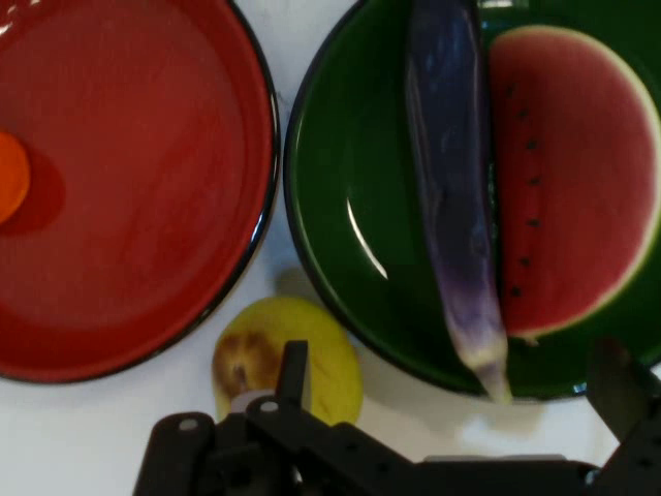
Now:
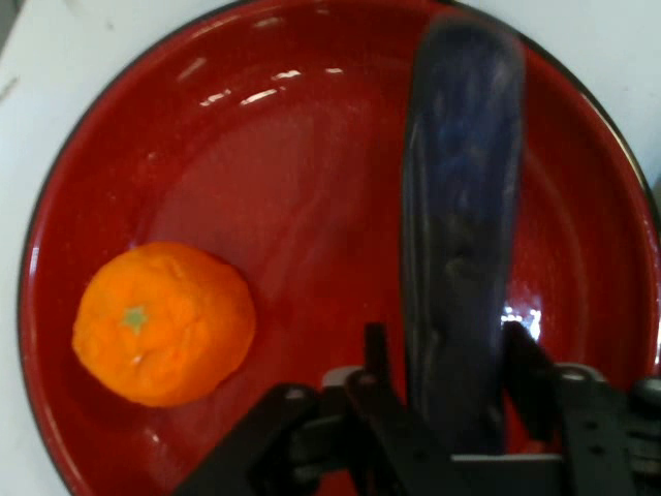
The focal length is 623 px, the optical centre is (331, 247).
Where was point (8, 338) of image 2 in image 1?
out of view
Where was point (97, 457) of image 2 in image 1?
out of view
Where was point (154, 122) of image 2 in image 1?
out of view
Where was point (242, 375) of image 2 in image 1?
[13, 224]
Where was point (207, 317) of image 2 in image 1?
out of view
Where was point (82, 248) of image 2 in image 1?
out of view
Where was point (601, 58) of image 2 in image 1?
out of view
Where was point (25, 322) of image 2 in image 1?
out of view
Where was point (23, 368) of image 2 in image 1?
out of view
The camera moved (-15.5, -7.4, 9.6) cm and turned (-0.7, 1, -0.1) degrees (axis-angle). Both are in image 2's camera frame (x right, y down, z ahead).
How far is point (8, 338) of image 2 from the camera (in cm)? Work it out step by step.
Same point in image 1: out of view, so can't triangulate
Depth ≈ 28.7 cm
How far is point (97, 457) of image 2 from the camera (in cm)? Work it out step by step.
Same point in image 1: out of view, so can't triangulate
Depth ≈ 24.3 cm
